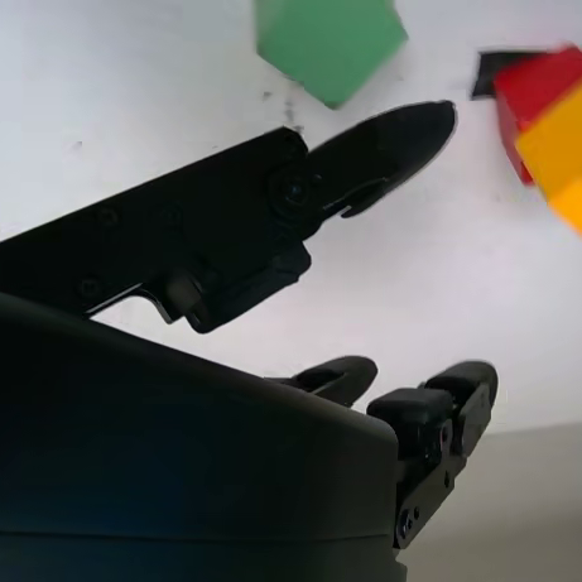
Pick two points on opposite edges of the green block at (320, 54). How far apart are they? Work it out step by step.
Real span ≈ 5.7 cm
Edge pixels: (259, 54), (393, 54)
Apparent span = 393 - 259 = 134 px
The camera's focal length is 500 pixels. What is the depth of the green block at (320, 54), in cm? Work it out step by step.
Depth = focal length · real span / apparent span = 500 · 5.7 / 134 = 21.3 cm
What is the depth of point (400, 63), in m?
0.27
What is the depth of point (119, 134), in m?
0.28
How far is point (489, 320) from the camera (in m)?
0.51
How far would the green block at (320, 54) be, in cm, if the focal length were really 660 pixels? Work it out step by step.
Depth = focal length · real span / apparent span = 660 · 5.7 / 134 = 28.1 cm
